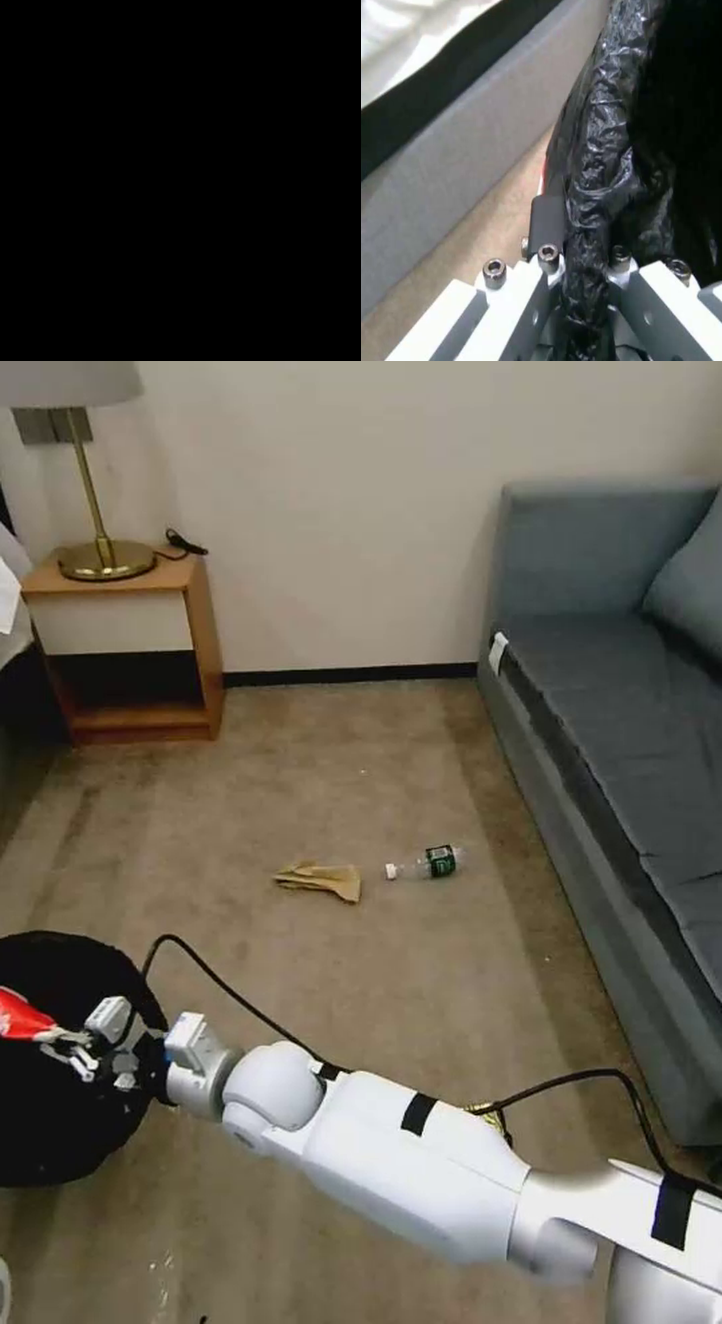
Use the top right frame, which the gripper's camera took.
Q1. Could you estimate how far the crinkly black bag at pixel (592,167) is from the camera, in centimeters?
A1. Roughly 10.1 centimeters.

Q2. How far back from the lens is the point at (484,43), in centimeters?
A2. Roughly 46.5 centimeters.

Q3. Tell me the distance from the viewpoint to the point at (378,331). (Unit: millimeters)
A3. Roughly 428 millimeters.

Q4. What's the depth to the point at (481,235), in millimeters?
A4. Roughly 521 millimeters.

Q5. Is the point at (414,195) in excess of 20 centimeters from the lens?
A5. Yes.

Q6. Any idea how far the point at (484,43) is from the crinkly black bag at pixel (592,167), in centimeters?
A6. Roughly 42.0 centimeters.

